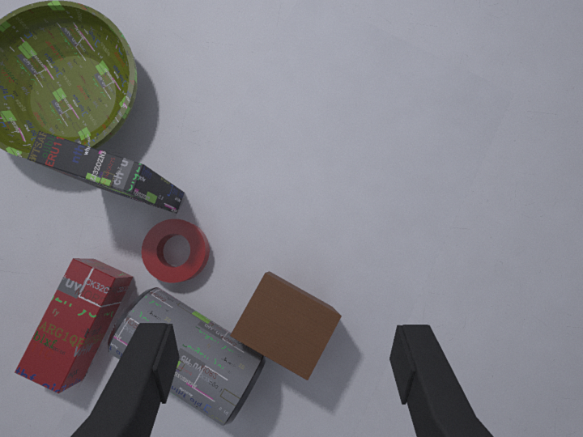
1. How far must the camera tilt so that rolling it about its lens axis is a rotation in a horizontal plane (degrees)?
approx. 7 deg
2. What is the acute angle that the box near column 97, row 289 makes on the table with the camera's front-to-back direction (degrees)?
approx. 21 deg
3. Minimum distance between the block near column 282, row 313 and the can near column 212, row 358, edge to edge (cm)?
approx. 0.7 cm
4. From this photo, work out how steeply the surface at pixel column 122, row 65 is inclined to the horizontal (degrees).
approx. 43 deg
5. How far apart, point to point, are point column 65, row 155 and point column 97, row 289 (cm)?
approx. 12.2 cm
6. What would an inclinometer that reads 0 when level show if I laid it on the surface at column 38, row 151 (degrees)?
approx. 0 deg
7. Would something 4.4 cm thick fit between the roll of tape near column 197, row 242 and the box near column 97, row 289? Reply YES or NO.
NO
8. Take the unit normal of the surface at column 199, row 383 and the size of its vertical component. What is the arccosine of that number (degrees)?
approx. 8 deg
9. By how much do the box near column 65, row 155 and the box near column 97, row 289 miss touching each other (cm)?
approx. 6.8 cm
